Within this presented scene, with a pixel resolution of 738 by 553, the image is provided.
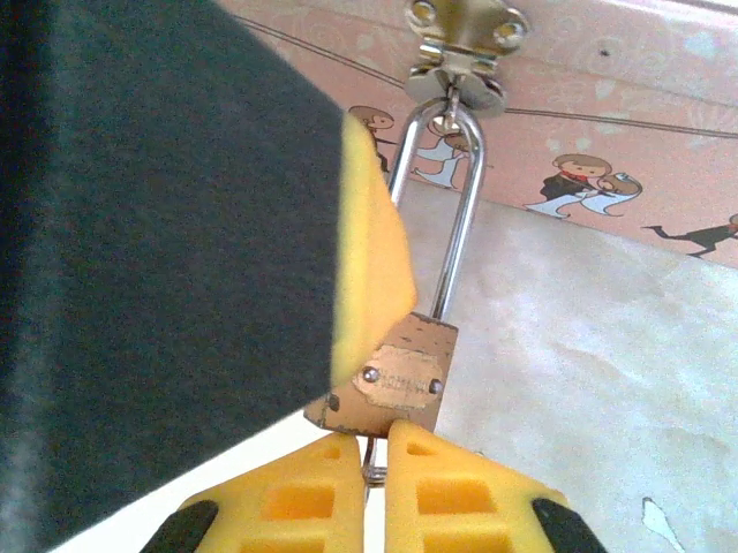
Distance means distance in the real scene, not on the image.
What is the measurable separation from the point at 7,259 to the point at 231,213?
19 mm

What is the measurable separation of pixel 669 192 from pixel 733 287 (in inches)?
2.15

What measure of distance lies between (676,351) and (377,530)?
108 millimetres

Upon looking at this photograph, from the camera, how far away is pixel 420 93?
0.104 m

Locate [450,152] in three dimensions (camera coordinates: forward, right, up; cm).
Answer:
(13.2, 2.4, 3.8)

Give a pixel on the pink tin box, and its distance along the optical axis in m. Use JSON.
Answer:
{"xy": [646, 138], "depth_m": 0.102}

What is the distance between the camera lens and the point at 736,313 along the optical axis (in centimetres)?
14.4

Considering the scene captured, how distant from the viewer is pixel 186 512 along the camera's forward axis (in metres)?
0.061

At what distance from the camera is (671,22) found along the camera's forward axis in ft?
0.240

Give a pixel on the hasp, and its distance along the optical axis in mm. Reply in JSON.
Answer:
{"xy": [461, 52], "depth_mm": 90}

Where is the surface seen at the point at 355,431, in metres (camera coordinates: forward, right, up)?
(0.088, -0.003, -0.029)

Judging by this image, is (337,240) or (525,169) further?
(525,169)

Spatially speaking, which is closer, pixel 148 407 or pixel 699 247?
pixel 148 407

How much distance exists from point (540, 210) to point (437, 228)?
0.112 feet

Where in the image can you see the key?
(370,464)

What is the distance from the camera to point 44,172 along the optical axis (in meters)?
0.036

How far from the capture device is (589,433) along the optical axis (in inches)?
5.38

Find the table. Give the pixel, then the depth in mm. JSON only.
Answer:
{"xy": [600, 380], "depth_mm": 140}

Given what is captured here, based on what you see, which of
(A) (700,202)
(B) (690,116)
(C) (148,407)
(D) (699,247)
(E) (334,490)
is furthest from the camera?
(D) (699,247)

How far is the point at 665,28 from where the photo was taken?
2.93 inches

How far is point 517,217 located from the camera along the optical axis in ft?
0.502
